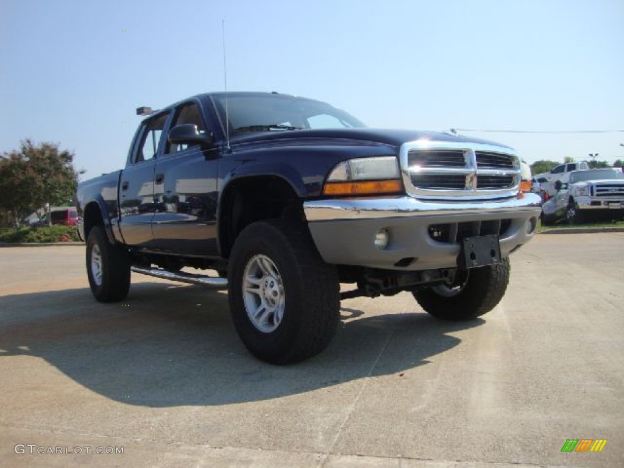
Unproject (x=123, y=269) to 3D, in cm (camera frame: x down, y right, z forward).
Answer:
(42, -220, 664)

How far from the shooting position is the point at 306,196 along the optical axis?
3.55 m

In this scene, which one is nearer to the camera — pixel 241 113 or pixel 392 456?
pixel 392 456

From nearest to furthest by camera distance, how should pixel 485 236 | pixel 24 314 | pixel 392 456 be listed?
1. pixel 392 456
2. pixel 485 236
3. pixel 24 314

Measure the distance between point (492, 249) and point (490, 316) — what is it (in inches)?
63.7

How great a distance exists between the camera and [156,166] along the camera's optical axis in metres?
5.53

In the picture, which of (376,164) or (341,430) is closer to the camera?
(341,430)

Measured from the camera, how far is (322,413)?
295 centimetres

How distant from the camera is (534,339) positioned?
4.32 meters

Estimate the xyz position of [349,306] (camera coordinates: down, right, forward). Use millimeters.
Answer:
(757, 390, 5918)

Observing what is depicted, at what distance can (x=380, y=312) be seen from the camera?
5.55 metres

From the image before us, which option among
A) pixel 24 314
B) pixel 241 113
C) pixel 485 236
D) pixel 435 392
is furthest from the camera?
pixel 24 314

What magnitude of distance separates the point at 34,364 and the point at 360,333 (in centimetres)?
248

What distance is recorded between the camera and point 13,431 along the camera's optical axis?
2863mm

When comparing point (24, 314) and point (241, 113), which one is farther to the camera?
point (24, 314)

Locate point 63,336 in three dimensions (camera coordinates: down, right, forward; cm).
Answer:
(90, -219, 502)

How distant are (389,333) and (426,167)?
1.64 meters

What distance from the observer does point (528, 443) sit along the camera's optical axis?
251 centimetres

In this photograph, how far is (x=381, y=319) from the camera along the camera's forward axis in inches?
207

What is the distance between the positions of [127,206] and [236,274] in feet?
8.36

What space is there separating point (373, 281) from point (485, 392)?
110 cm

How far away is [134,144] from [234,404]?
4314 millimetres

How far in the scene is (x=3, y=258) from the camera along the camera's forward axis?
1478 cm
